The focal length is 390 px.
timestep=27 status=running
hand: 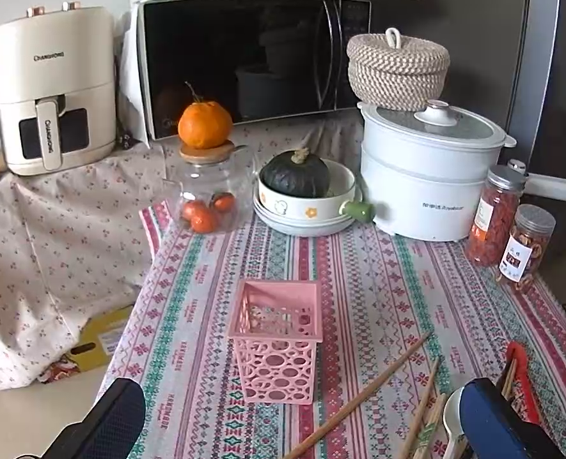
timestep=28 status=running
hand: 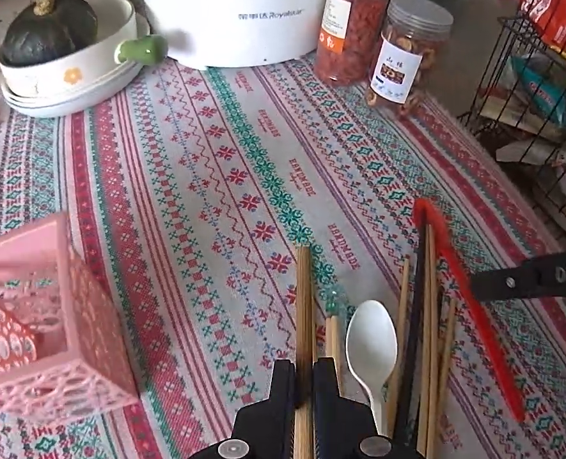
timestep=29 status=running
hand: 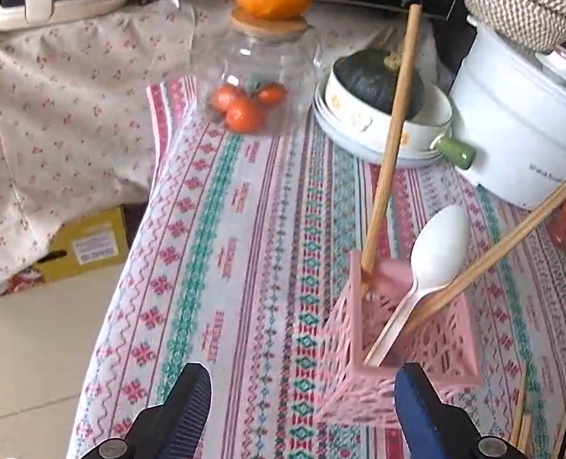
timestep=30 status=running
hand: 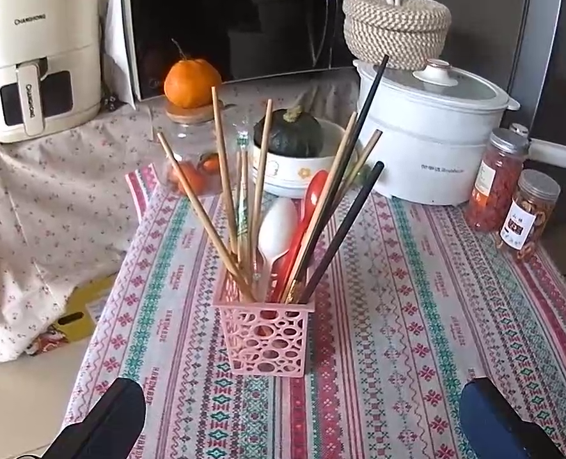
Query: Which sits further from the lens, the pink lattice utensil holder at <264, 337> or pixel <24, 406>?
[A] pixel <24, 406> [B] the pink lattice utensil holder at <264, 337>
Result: [A] pixel <24, 406>
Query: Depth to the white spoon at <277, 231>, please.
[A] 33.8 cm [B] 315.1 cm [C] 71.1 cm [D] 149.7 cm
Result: [A] 33.8 cm
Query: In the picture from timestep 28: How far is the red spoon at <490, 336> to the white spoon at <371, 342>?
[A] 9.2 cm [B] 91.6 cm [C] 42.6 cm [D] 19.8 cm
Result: [A] 9.2 cm
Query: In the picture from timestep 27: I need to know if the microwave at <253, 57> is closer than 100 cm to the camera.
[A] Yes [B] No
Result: [A] Yes
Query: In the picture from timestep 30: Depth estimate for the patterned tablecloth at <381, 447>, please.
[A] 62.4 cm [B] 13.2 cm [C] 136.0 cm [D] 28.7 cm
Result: [D] 28.7 cm
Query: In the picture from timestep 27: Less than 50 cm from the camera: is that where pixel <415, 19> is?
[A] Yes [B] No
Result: [B] No
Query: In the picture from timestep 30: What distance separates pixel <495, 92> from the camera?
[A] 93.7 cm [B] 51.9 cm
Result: [B] 51.9 cm
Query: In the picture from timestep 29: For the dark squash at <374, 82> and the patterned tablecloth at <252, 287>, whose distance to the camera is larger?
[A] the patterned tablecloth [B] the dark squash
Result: [B] the dark squash
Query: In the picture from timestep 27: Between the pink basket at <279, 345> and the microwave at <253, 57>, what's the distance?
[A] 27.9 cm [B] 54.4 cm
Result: [B] 54.4 cm
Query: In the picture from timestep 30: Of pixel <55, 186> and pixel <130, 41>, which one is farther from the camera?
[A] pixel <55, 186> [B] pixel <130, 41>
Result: [A] pixel <55, 186>
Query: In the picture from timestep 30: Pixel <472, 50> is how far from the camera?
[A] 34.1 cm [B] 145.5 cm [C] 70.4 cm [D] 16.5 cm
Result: [C] 70.4 cm
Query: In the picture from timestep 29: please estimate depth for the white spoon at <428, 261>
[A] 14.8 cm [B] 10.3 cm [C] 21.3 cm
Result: [C] 21.3 cm
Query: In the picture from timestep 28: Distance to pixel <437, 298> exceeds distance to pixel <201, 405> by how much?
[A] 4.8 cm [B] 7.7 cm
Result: [A] 4.8 cm
